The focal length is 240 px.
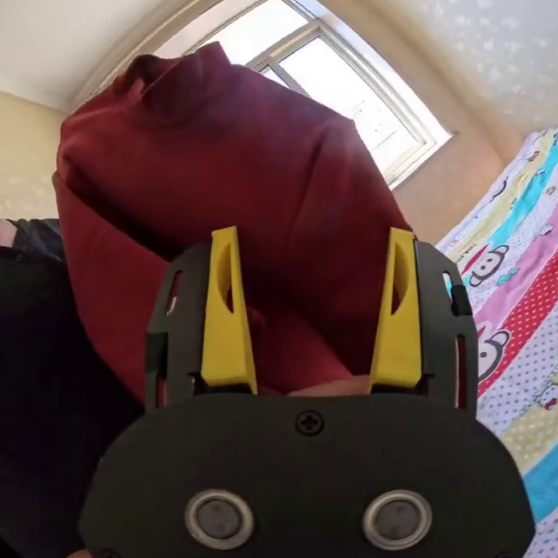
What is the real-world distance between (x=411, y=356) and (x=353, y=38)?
2422mm

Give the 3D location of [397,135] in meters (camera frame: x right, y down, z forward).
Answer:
(1.023, -1.224, 1.682)

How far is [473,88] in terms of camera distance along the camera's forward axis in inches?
40.45

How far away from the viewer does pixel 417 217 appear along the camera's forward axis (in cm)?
153.7

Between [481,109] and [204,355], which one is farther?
[481,109]

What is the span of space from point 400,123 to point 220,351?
2330mm

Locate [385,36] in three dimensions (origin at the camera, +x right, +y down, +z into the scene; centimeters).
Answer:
(83.1, -194.8, 118.2)

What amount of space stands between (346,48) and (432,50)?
0.76 m

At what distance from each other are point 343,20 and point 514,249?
84.13 inches

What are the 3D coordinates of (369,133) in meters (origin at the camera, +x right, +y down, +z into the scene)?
(0.761, -1.219, 1.706)

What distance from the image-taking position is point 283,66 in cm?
160.0

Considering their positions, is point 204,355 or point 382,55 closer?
point 204,355

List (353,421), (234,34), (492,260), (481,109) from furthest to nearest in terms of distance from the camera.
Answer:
(234,34) → (481,109) → (492,260) → (353,421)

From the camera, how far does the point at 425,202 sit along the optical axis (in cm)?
150.3

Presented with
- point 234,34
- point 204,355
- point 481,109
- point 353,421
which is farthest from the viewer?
point 234,34

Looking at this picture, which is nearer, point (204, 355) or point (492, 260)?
point (204, 355)

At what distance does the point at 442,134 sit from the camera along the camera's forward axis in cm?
141.2

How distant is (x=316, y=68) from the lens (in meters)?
1.58

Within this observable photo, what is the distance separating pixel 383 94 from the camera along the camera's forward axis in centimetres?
155.1

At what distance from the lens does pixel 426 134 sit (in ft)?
5.18

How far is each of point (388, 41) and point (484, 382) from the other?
2.33m

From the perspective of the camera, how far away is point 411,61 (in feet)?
4.01

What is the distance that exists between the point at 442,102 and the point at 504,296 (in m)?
1.70
